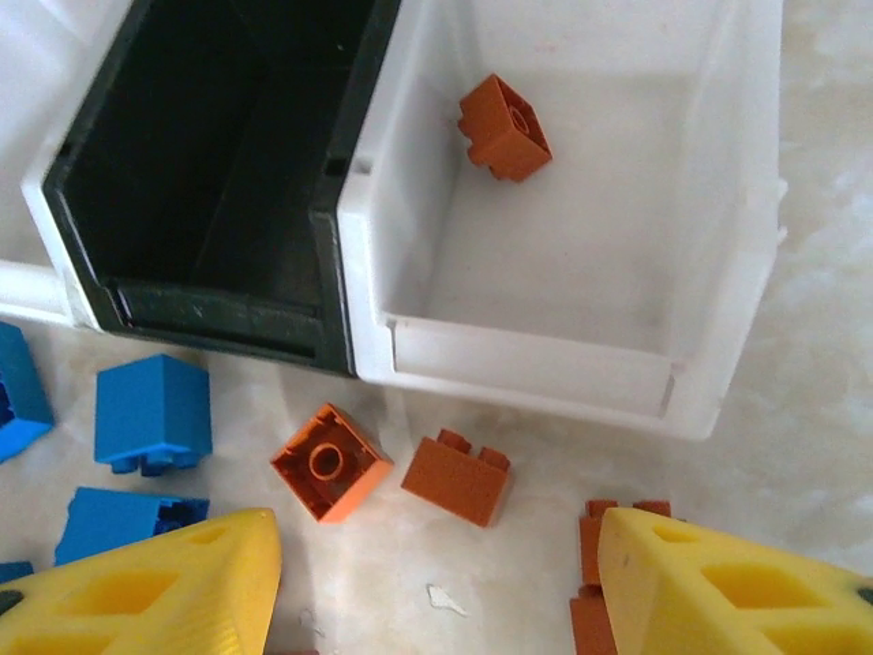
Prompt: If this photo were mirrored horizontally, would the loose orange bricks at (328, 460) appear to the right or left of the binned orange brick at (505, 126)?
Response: right

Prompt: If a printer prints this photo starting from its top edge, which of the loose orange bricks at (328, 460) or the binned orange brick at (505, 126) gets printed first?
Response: the binned orange brick

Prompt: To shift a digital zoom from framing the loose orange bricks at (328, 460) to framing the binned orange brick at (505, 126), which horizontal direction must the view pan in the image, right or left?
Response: right

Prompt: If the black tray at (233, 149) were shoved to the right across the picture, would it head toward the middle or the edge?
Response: the middle

